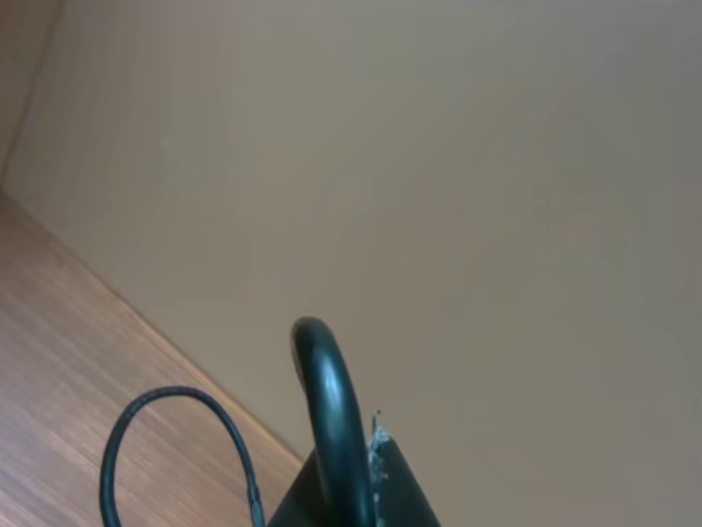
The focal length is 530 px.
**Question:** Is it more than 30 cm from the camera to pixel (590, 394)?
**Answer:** Yes.

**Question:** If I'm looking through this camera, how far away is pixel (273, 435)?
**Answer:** 71 cm.

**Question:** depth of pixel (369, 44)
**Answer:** 48 cm.

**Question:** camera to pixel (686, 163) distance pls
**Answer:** 43 cm.

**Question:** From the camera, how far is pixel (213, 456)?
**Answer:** 64 cm.

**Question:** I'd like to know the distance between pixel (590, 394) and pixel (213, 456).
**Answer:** 44 cm.

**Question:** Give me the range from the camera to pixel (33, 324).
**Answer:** 62 cm.

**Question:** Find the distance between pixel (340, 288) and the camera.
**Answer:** 59 cm.

